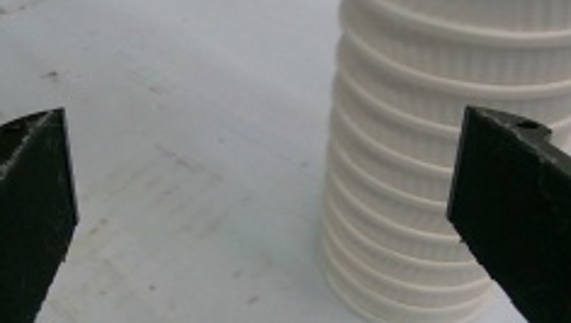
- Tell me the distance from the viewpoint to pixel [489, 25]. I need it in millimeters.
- 130 millimeters
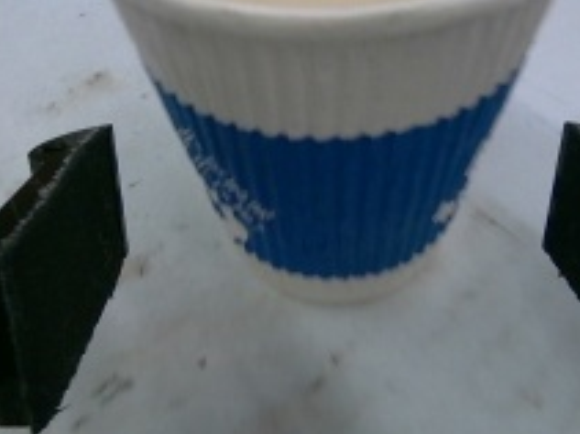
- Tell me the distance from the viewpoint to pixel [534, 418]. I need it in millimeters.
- 129 millimeters
